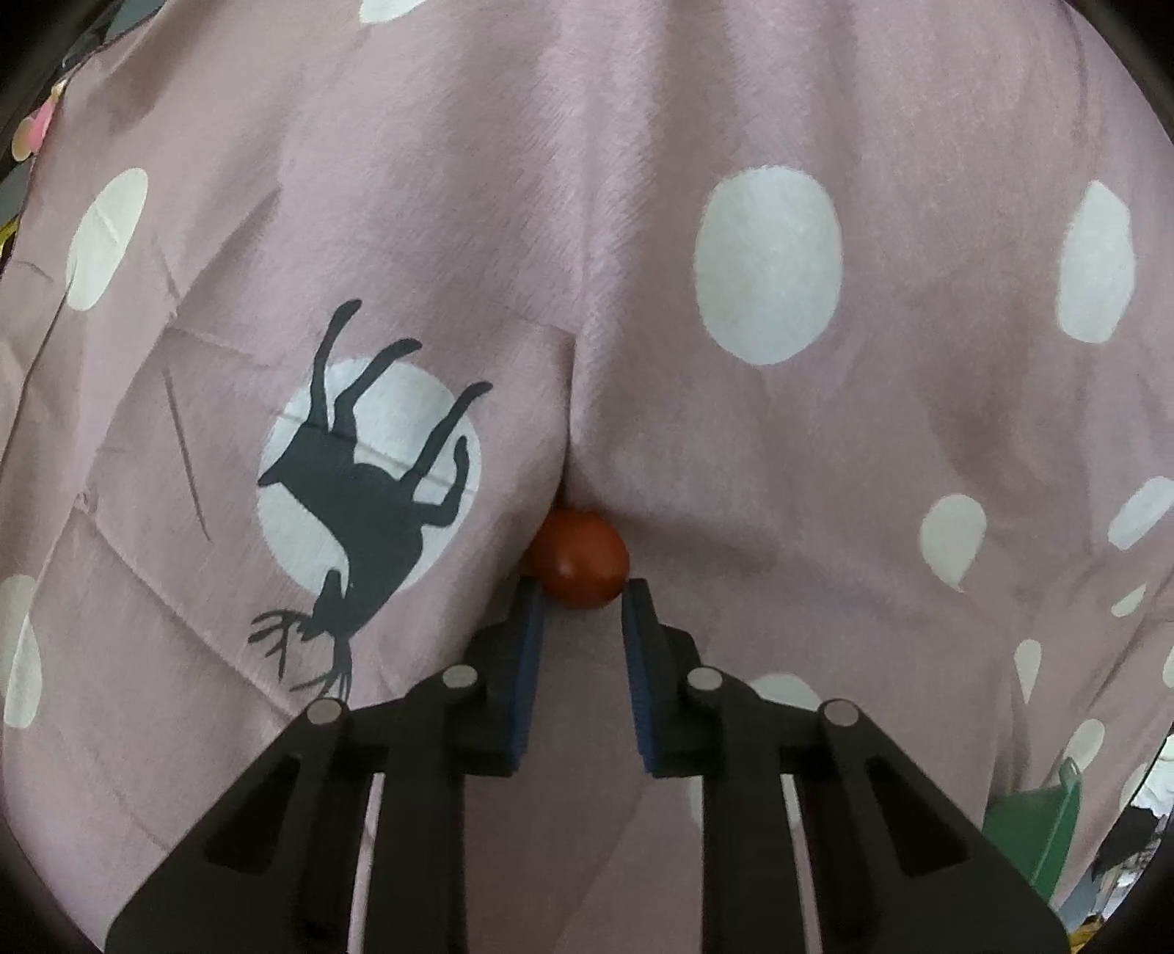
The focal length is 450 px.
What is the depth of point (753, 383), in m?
0.147
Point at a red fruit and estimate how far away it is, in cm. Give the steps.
Pixel: (580, 558)
Edge pixels: (555, 600), (605, 520)
Size in pixels = sqrt((605 - 555)^2 + (600 - 520)^2) = 94 px
True size ≈ 2.5 cm
Distance = focal length * true size / size in pixels = 450 * 2.5 / 94 = 12.0 cm
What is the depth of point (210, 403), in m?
0.102
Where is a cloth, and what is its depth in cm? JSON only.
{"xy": [661, 221], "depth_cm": 10.5}
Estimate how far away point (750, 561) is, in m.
0.138
